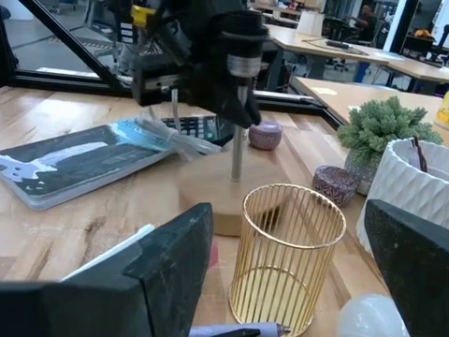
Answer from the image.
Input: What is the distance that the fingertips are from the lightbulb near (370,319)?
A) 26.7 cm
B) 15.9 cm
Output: B) 15.9 cm
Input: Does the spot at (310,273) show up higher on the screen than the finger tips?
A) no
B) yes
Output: A) no
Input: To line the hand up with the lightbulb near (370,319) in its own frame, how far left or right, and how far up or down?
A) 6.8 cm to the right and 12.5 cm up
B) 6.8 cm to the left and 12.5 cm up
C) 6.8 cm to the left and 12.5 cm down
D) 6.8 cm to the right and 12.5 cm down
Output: D) 6.8 cm to the right and 12.5 cm down
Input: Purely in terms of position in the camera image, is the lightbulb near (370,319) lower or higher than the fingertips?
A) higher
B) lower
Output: B) lower
